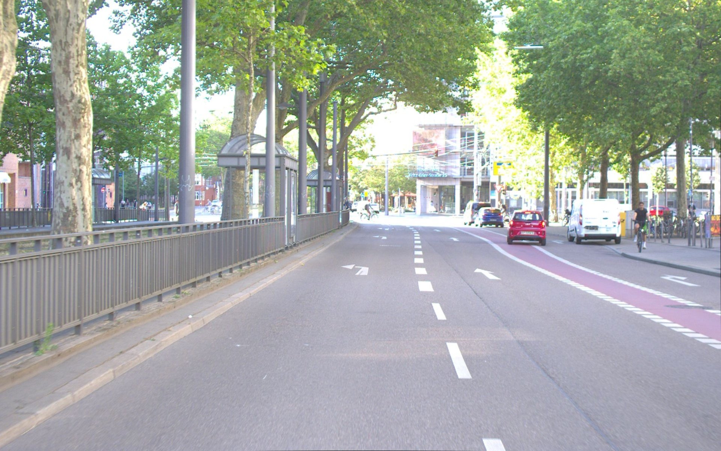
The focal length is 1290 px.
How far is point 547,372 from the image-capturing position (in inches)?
494

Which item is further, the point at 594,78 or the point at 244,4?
the point at 594,78

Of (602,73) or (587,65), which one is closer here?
(602,73)

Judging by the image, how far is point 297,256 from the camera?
1329 inches

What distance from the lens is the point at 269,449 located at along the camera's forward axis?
834 cm

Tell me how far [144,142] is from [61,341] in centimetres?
6415

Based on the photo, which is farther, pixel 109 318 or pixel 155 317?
pixel 155 317

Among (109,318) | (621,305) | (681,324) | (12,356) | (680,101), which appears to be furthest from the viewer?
(680,101)

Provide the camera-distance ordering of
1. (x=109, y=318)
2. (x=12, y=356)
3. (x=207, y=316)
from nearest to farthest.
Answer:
(x=12, y=356) < (x=109, y=318) < (x=207, y=316)

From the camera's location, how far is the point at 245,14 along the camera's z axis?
3309cm

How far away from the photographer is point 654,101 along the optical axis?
2340 inches

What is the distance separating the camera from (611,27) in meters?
58.1

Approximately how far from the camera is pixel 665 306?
856 inches

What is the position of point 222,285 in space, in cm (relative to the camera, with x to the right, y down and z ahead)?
(-219, 103, 2081)

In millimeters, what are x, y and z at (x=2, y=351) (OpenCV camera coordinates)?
(-2621, 958, 9477)

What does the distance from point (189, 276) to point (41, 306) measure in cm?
710

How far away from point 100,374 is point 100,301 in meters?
1.64

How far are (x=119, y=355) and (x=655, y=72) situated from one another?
5011cm

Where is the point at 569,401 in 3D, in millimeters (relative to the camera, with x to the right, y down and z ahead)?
(1761, 1501, 10738)

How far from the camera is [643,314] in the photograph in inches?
788

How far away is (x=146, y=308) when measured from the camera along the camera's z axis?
1465 centimetres

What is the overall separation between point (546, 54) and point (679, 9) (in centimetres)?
972

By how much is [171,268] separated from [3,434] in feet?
26.7
